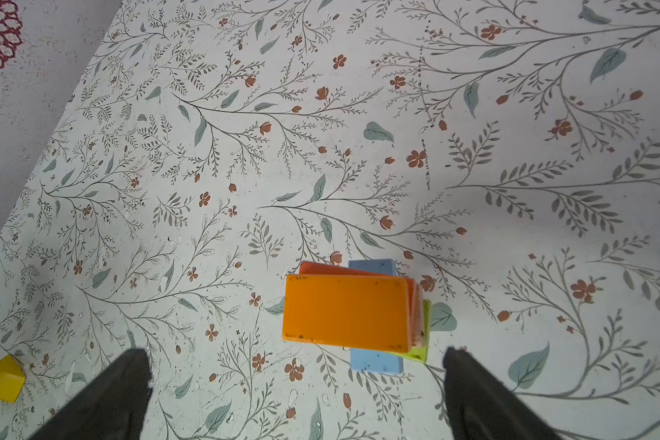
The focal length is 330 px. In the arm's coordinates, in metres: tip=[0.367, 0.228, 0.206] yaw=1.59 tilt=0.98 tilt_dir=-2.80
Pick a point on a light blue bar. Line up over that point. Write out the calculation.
Light blue bar: at (378, 361)
Going straight down, the gripper lands at: (381, 357)
Gap right in the image ≈ -0.002 m
Gap up in the image ≈ -0.002 m
Image right, in the arm's axes = (cos(yaw), sin(yaw)) = (cos(1.59), sin(1.59)) = (-0.019, 1.000)
Image up, in the arm's axes = (-sin(yaw), cos(yaw)) = (-1.000, -0.019)
Move = gap right × image right + gap up × image up = -0.002 × (-0.019, 1.000) + (-0.002) × (-1.000, -0.019) = (0.002, -0.002) m
Target = tip + move = (0.367, 0.228) + (0.002, -0.002) = (0.369, 0.226) m
Distance to move = √(0.002² + (-0.002)²) = 0.003 m
Already lined up (within 0.02 m)? 0.003 < 0.02, so yes
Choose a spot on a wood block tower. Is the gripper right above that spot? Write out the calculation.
Wood block tower: at (347, 310)
Going straight down, the gripper lands at: (381, 357)
Gap right in the image ≈ 0.000 m
Gap up in the image ≈ 0.020 m
Image right, in the arm's axes = (cos(yaw), sin(yaw)) = (cos(1.59), sin(1.59)) = (-0.019, 1.000)
Image up, in the arm's axes = (-sin(yaw), cos(yaw)) = (-1.000, -0.019)
Move = gap right × image right + gap up × image up = 0.000 × (-0.019, 1.000) + 0.020 × (-1.000, -0.019) = (-0.020, 0.000) m
Target = tip + move = (0.367, 0.228) + (-0.020, 0.000) = (0.347, 0.228) m
Distance to move = √((-0.020)² + 0.000²) = 0.02000 m
Lined up (within 0.02 m)? 0.02000 ≥ 0.02, so no
